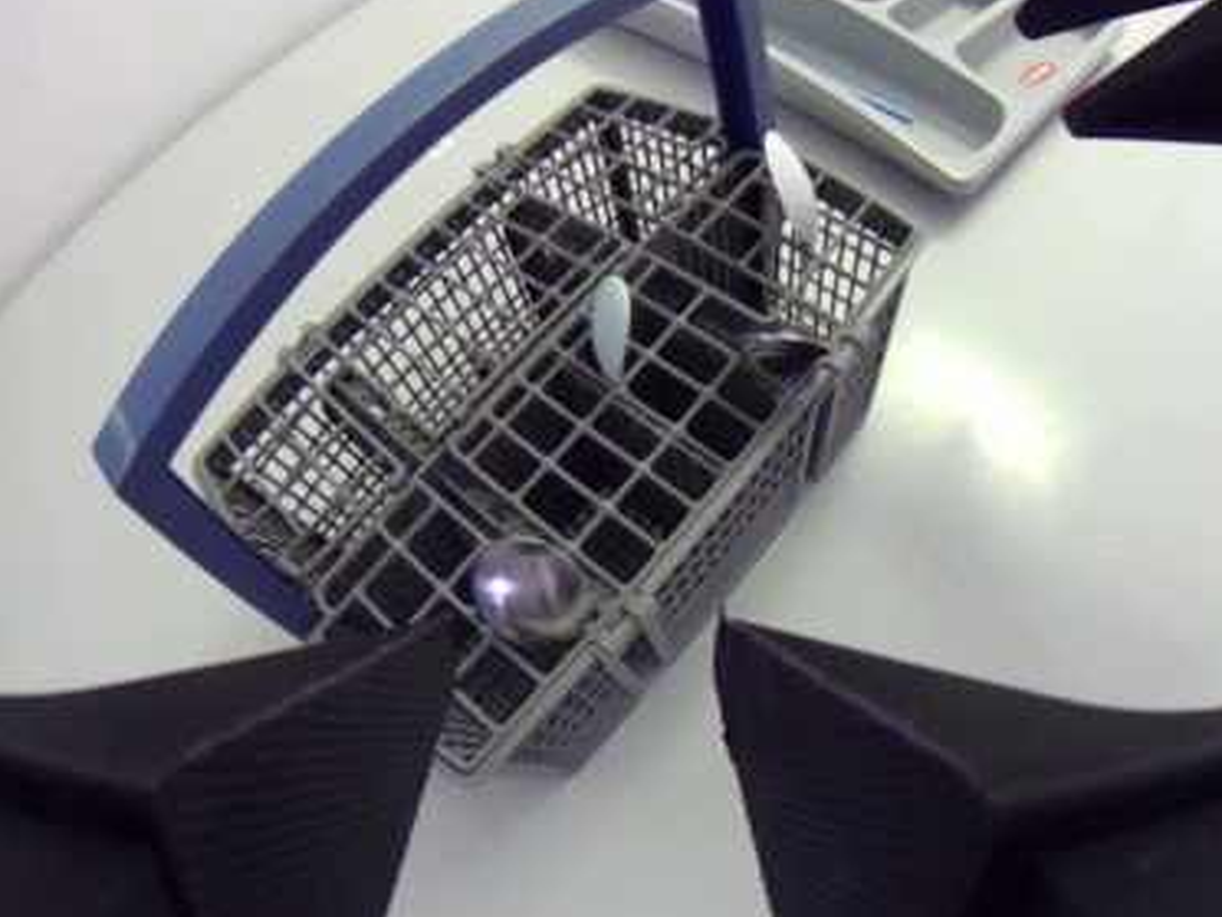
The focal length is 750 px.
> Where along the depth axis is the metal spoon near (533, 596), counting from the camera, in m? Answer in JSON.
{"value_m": 0.175}
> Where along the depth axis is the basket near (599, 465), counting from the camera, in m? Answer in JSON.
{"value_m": 0.219}
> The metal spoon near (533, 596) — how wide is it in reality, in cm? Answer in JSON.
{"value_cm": 2.6}
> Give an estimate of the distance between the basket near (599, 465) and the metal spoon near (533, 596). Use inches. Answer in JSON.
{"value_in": 2.2}
